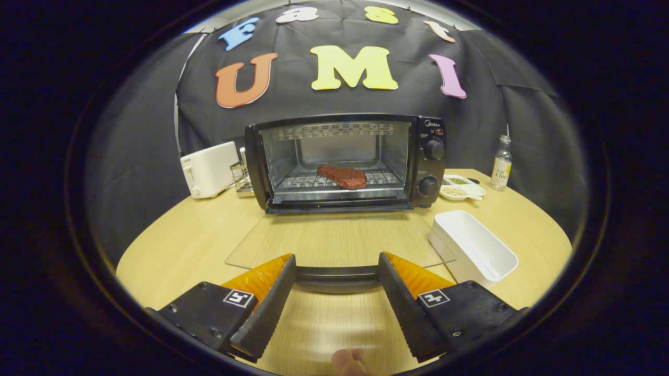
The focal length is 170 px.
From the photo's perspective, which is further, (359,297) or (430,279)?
(359,297)

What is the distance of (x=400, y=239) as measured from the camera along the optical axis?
0.239 metres

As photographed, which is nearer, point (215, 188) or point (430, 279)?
point (430, 279)

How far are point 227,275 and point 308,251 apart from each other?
0.132 meters

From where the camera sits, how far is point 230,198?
16.07 inches

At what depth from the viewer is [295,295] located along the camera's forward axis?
151 millimetres

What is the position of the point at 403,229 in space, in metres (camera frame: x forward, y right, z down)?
(0.263, 0.109, 0.075)

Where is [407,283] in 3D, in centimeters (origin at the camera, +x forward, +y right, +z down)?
(8.7, 4.5, 6.9)

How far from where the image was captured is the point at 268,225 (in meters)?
0.287

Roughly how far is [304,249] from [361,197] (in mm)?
147

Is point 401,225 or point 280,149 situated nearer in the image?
point 401,225

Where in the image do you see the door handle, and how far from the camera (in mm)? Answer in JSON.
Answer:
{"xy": [337, 275], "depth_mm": 135}

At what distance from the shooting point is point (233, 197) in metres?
0.414

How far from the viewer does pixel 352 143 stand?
46.9 centimetres

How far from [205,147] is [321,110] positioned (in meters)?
0.596

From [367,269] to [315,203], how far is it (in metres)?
0.180

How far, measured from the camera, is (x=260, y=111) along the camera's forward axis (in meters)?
0.560

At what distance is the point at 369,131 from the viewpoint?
28.6 centimetres
